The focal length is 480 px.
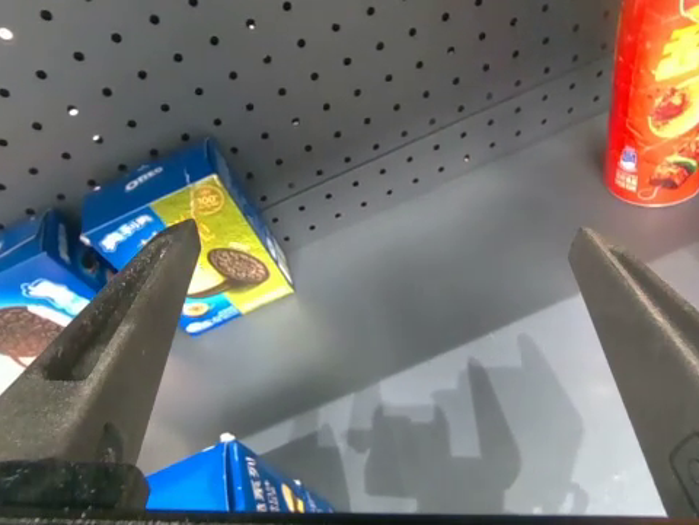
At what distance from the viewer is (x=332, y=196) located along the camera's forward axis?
42.6 cm

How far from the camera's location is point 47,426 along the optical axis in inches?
2.64

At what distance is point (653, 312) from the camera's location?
8.9 centimetres

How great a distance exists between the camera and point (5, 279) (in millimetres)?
320

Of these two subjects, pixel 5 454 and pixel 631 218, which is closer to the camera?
pixel 5 454

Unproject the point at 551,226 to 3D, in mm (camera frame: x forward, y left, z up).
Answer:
(379, -161, 28)

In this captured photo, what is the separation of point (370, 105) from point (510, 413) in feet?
0.81

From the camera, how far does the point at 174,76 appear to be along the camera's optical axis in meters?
0.32

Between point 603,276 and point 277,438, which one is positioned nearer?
point 603,276

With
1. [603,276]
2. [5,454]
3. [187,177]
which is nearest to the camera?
[5,454]

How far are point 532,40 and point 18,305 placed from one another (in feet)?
1.42

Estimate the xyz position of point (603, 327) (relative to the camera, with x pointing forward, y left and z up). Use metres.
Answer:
(0.110, -0.059, -0.015)

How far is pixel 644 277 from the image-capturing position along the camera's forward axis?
3.90 inches

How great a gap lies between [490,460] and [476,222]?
0.20 metres

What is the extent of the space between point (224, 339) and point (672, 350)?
36.7 cm

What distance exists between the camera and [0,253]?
0.33 m

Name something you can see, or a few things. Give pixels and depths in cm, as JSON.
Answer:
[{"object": "back can", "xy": [674, 95], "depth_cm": 29.3}]

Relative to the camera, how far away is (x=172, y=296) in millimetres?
112
